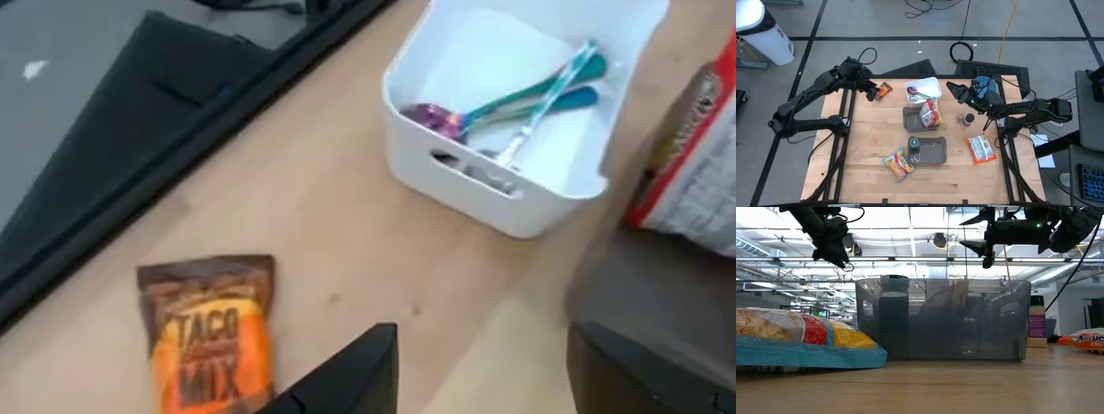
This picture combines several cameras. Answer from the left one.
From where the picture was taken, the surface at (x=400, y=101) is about 14.1in away.
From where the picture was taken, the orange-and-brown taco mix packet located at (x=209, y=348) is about 11.6in away.
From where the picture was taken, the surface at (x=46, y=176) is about 29.2in away.
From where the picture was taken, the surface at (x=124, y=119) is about 30.8in away.
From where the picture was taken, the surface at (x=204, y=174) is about 14.3in away.
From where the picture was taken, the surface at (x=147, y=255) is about 13.2in away.
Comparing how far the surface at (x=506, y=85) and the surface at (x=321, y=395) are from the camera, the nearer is the surface at (x=321, y=395).
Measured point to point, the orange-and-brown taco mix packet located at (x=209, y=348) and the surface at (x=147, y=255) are 3.0in apart.
